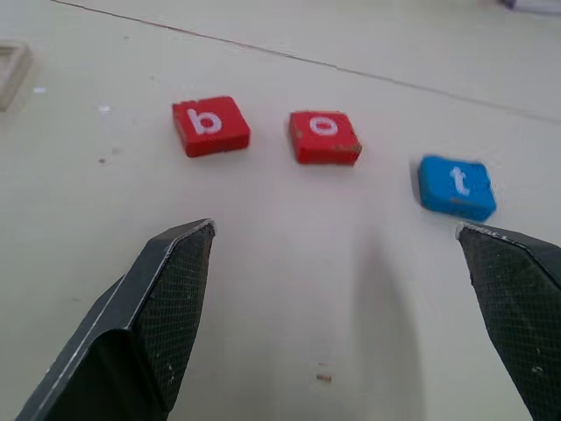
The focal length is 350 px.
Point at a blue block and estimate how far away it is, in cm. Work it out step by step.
Pixel: (454, 188)
Edges: (419, 183), (491, 193)
Apparent size = sqrt((491 - 419)^2 + (193 - 183)^2) = 73 px
Real size ≈ 3.2 cm
Depth = focal length * real size / apparent size = 350 * 3.2 / 73 = 15.3 cm
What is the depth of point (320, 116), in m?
0.18
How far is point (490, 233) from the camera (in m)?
0.09
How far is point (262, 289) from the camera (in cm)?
12.3
